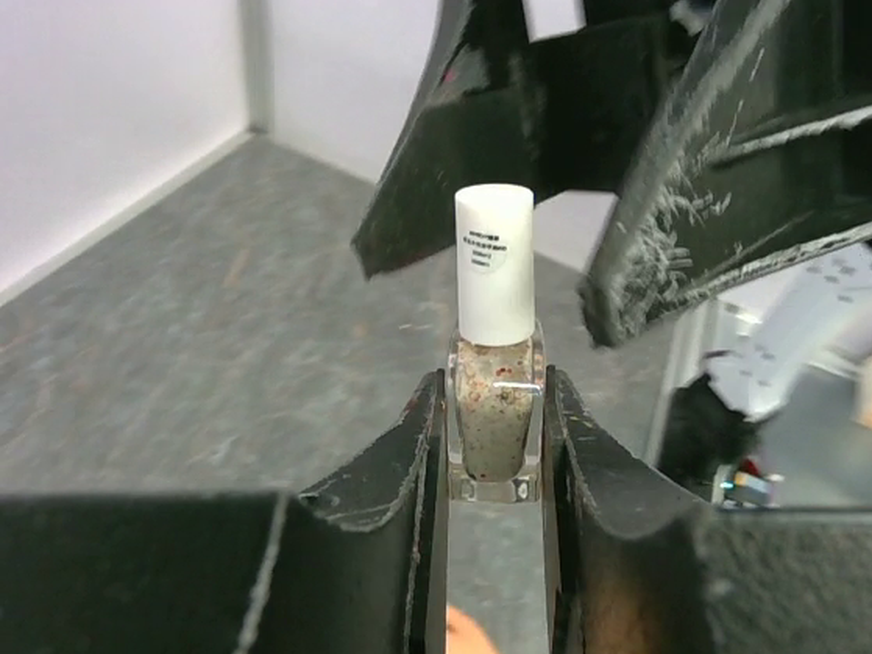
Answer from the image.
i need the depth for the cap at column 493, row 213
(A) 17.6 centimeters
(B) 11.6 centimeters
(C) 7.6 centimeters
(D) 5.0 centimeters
B
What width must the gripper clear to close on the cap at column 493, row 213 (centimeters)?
1.5 centimeters.
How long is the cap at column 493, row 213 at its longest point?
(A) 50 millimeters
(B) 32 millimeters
B
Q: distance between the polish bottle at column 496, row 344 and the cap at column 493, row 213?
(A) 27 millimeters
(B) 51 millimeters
A
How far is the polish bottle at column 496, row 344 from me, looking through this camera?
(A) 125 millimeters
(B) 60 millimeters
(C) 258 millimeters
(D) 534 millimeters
A
